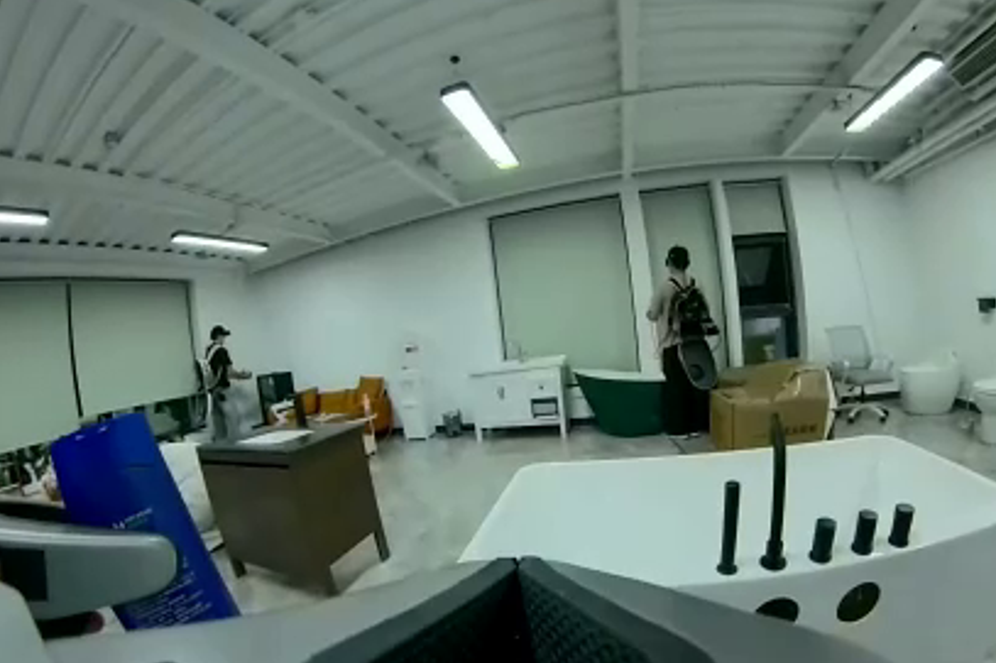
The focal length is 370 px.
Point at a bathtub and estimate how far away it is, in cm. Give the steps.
Pixel: (627, 400)
Edge pixels: (590, 403), (659, 403)
Apparent span = 659 - 590 = 69 px
Real span ~ 63.8 cm
Depth = focal length * real span / apparent span = 370 * 63.8 / 69 = 342.1 cm
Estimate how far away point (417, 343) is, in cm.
452.4
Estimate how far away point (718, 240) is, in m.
3.60
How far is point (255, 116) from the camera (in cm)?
188.6
